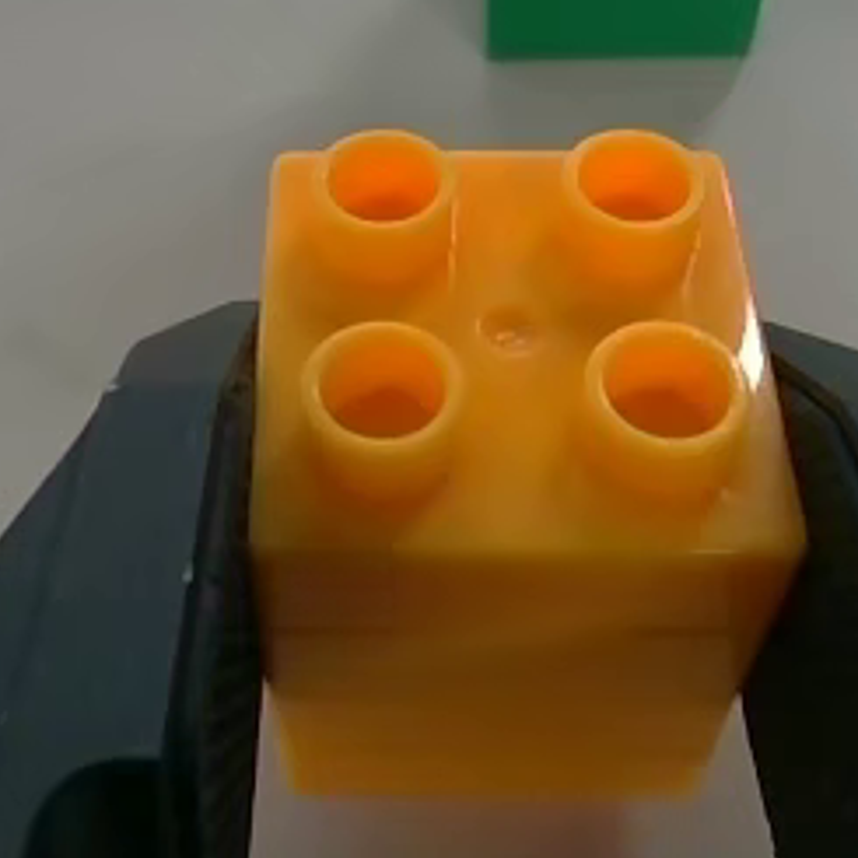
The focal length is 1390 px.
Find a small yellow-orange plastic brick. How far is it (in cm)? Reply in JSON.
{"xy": [527, 527], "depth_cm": 7.6}
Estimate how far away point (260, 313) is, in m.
0.088
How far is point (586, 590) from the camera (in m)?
0.078
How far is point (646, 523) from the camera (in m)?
0.077
